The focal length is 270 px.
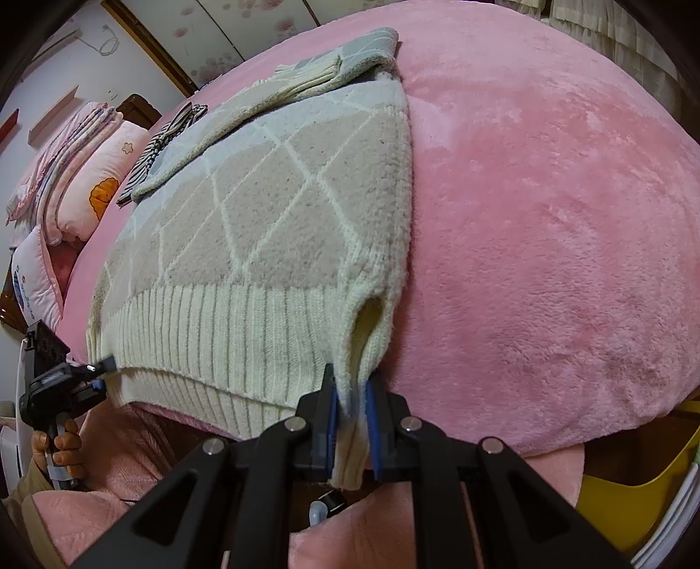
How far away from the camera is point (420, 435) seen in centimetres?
7.0

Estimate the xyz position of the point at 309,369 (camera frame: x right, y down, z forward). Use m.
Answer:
(-0.019, 0.031, 0.118)

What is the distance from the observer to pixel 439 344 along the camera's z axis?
107 millimetres

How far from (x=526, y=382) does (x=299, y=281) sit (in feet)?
0.369

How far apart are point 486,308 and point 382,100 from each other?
0.558 ft

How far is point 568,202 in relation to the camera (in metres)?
0.089

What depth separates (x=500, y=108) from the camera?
0.416ft

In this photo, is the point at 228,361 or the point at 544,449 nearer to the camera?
the point at 544,449

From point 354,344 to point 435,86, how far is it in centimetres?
21.8

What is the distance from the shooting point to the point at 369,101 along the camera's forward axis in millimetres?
168

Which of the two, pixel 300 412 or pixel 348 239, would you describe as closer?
pixel 300 412

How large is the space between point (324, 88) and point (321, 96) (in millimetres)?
18

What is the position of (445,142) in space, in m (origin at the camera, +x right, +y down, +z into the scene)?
(0.056, -0.095, 0.133)

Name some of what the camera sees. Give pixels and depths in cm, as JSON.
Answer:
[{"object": "pink blanket", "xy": [547, 197], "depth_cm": 9.5}, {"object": "small sweater", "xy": [263, 227], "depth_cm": 14.9}]

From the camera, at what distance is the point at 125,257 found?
26.3 cm

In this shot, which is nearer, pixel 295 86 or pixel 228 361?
pixel 228 361

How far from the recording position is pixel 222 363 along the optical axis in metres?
0.136

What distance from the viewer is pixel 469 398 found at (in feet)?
0.328
